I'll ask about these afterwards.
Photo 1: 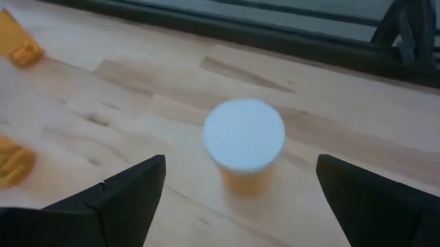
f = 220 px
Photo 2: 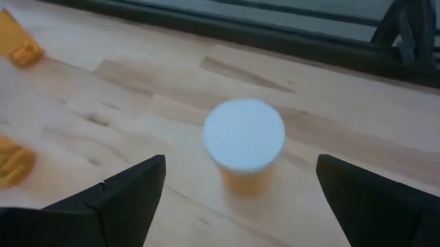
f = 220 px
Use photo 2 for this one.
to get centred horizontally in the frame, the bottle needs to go right.
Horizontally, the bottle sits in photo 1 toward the left.
